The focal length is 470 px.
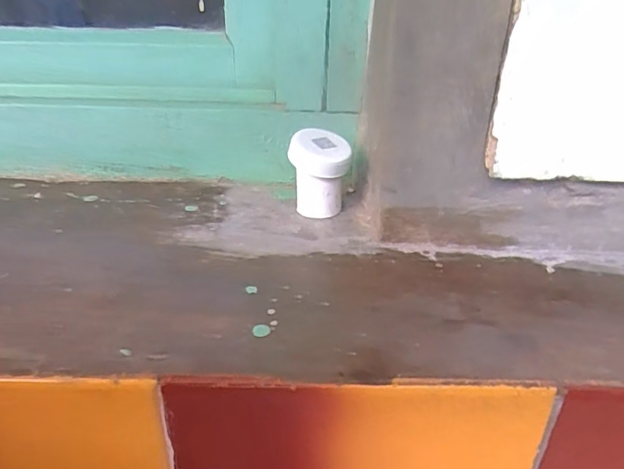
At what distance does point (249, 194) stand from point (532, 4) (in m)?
0.206

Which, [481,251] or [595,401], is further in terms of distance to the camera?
[481,251]

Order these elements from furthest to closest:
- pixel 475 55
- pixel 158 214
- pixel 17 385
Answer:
pixel 158 214 > pixel 475 55 > pixel 17 385

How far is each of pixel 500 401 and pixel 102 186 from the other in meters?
0.301

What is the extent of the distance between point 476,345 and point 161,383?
0.422 feet

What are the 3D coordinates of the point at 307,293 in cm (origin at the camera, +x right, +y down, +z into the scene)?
(-0.2, 2.9, 23.1)

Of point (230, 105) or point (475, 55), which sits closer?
point (475, 55)

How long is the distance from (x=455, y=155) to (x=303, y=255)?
98 mm

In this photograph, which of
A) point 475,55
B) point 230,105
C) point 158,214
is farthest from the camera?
point 230,105

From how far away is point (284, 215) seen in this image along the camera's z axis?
12.31 inches

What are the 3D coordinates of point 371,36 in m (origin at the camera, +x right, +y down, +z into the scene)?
(0.039, -0.130, 0.309)

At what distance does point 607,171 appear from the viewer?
0.792 ft

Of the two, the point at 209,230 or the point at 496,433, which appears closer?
the point at 496,433

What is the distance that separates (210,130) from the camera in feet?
1.124

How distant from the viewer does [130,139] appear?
34.3cm

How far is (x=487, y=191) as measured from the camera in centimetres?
25.6

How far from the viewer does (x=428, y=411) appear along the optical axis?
0.180m

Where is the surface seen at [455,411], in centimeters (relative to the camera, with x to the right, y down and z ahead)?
(5.5, 6.7, 18.0)

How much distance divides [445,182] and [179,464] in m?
0.187

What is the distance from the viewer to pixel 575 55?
22.2 centimetres

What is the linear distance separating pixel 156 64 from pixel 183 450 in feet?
0.963

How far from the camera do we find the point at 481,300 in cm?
22.6

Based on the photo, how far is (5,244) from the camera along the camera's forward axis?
0.888 ft
